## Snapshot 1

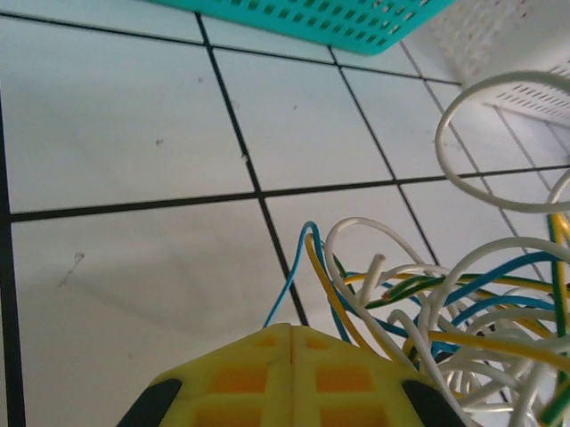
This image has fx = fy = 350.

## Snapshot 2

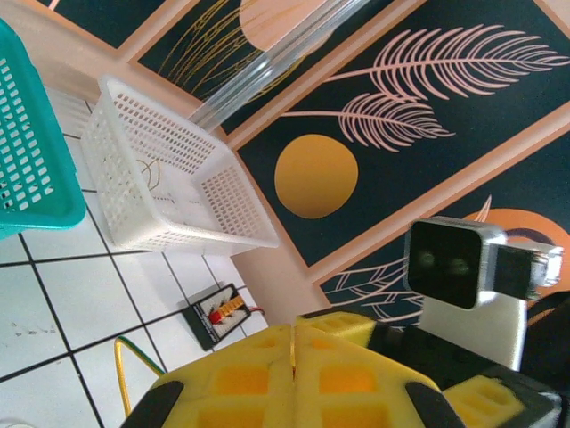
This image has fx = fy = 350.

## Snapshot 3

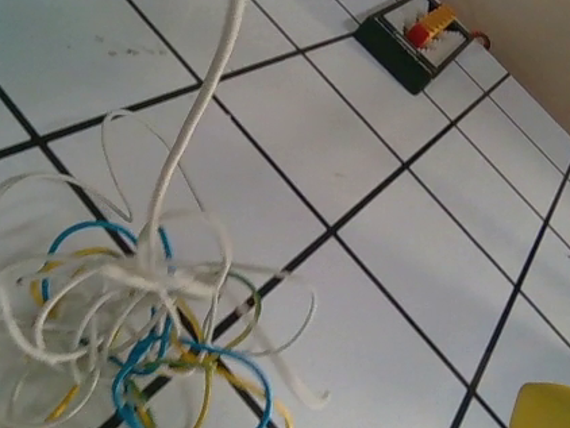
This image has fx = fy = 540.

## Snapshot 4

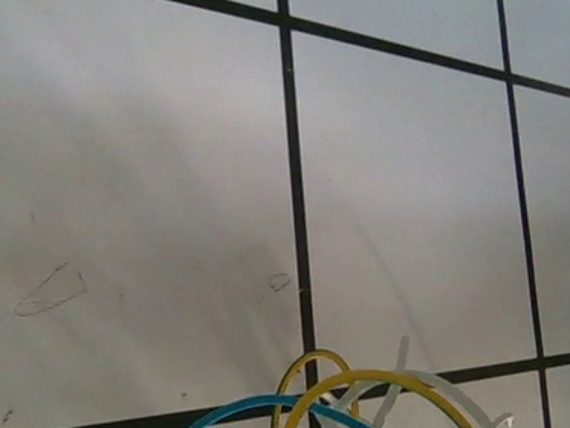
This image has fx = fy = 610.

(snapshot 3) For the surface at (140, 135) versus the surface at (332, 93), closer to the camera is the surface at (140, 135).
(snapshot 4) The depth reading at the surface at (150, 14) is 14.2 cm.
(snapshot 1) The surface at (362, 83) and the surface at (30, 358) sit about 24.9 cm from each other.
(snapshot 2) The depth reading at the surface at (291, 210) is 75.5 cm.
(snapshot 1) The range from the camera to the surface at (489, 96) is 32.1 cm.
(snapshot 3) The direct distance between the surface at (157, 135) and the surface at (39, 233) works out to 7.6 cm.
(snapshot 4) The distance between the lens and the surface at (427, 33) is 20.5 cm.
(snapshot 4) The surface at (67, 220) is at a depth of 12.1 cm.
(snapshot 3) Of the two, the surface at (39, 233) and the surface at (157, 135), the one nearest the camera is the surface at (39, 233).
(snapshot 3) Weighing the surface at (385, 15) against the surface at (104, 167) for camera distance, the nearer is the surface at (104, 167).
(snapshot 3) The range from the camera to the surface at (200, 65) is 28.2 cm.
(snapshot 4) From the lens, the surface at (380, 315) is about 17.1 cm away.
